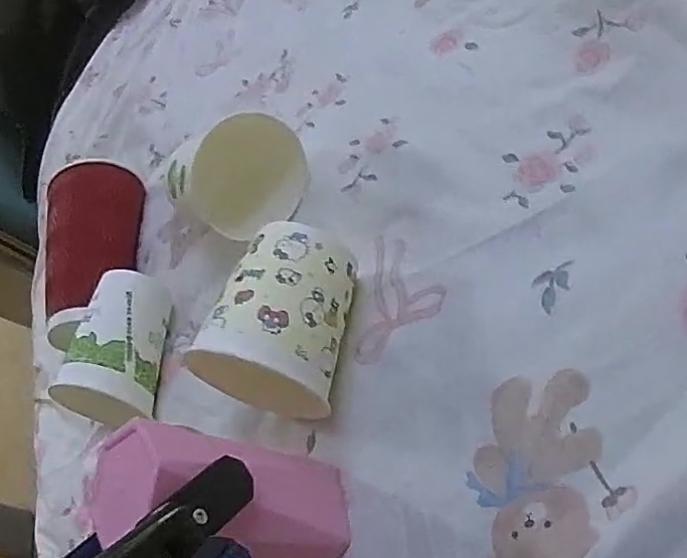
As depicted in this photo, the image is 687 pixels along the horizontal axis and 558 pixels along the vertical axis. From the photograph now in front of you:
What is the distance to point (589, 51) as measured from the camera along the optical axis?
0.26 metres

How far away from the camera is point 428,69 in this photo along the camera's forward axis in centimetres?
33.7

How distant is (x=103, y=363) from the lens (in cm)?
33.5

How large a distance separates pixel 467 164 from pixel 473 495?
0.15 meters

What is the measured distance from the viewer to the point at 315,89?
15.83 inches

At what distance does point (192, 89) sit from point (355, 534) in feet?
1.35

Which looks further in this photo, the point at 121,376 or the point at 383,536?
the point at 121,376

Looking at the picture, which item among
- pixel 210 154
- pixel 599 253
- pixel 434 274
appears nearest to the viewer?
pixel 599 253

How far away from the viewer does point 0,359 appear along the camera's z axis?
6.888 feet

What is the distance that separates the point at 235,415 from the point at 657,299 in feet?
0.71

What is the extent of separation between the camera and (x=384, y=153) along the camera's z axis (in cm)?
32.7

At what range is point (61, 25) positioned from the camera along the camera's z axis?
3.001ft

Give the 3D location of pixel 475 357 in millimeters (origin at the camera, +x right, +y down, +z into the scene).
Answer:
(52, 31, 239)

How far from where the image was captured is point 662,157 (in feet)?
0.71

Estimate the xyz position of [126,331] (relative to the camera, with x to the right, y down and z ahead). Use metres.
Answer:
(-0.130, 0.027, 0.351)

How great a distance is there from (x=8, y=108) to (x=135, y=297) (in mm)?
480

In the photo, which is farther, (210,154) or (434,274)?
(210,154)

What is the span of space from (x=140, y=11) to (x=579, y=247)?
0.76 metres

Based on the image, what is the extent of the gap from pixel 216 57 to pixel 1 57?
417 millimetres

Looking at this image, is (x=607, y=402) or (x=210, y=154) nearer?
(x=607, y=402)

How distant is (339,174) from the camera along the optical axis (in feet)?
1.12

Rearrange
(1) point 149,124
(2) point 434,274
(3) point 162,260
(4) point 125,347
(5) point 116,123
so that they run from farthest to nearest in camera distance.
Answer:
(5) point 116,123, (1) point 149,124, (3) point 162,260, (4) point 125,347, (2) point 434,274

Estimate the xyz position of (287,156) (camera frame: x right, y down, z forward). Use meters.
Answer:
(-0.033, -0.069, 0.348)
